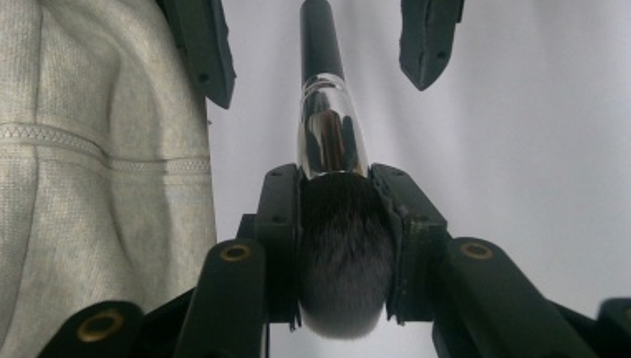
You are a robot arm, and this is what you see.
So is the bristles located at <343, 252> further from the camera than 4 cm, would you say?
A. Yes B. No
A
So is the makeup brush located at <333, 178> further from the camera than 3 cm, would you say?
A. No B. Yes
B
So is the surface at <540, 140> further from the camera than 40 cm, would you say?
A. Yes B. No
B
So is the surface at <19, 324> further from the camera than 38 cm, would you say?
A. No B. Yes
A
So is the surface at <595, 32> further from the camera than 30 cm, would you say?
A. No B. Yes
A
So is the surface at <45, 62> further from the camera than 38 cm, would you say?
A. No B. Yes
A
